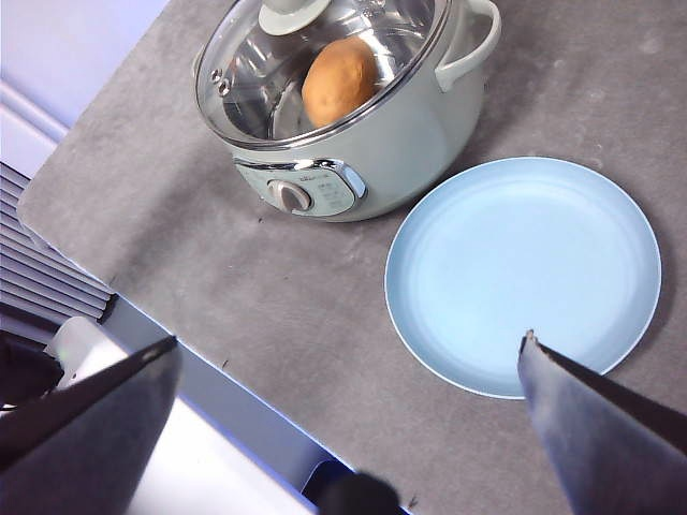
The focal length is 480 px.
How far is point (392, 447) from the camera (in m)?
0.37
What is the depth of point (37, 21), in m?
1.15
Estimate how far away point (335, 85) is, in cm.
43.1
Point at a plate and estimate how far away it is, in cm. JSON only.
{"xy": [523, 273], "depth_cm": 38.4}
